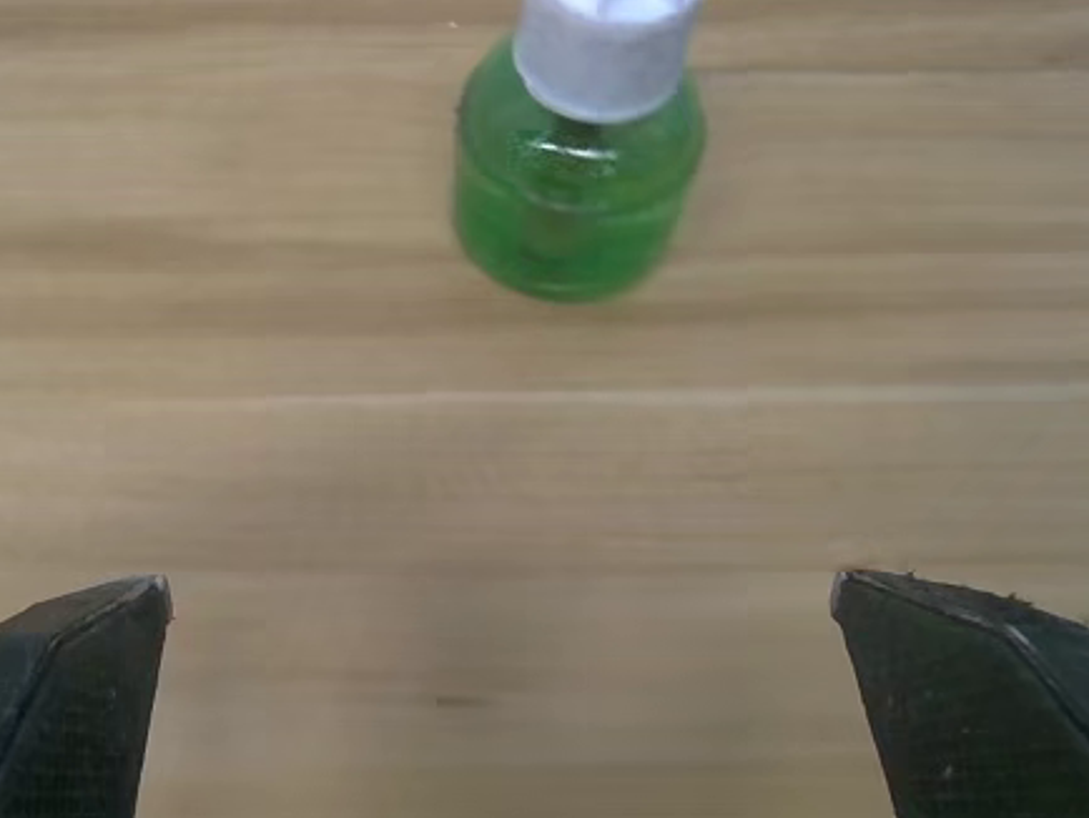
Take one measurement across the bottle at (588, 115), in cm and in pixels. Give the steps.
True size ~ 4.1 cm
Edge pixels: (457, 115), (701, 115)
Size in pixels = 701 - 457 = 244 px
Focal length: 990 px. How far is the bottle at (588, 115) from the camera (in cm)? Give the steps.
Depth = focal length * true size / size in pixels = 990 * 4.1 / 244 = 16.6 cm
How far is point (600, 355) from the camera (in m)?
0.182
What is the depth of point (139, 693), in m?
0.090
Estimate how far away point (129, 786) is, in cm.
8.6
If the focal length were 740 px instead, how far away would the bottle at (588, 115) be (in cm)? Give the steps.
Depth = focal length * true size / size in pixels = 740 * 4.1 / 244 = 12.4 cm
